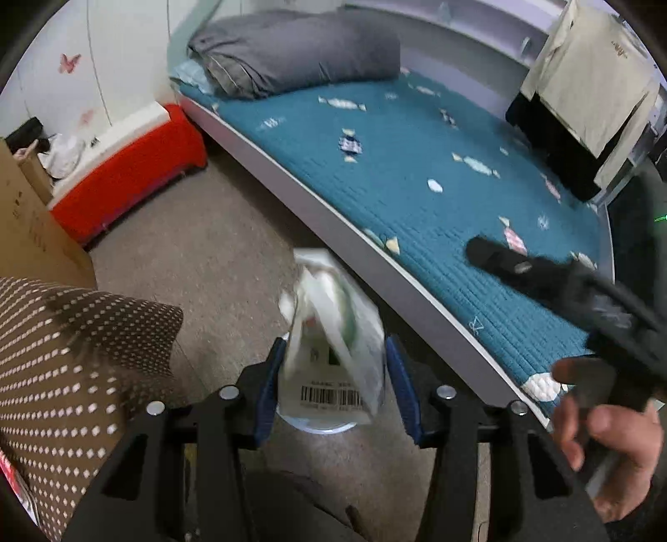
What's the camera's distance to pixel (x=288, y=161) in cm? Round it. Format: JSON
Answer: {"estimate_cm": 59}
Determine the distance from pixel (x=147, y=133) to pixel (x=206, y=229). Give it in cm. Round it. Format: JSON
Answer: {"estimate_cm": 54}
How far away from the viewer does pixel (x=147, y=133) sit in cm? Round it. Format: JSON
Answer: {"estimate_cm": 74}
